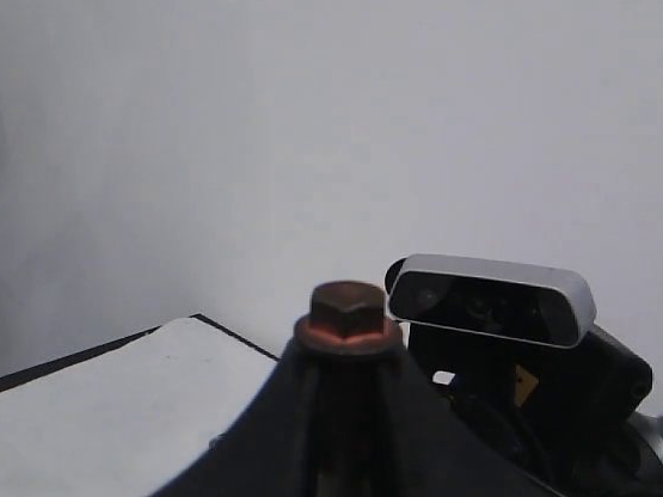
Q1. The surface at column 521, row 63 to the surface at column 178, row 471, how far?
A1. Roughly 56.6 cm.

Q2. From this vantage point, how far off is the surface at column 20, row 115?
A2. Maybe 104.3 cm.

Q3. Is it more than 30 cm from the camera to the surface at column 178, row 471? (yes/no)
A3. yes

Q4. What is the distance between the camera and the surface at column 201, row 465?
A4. The surface at column 201, row 465 sits about 7.5 cm away.

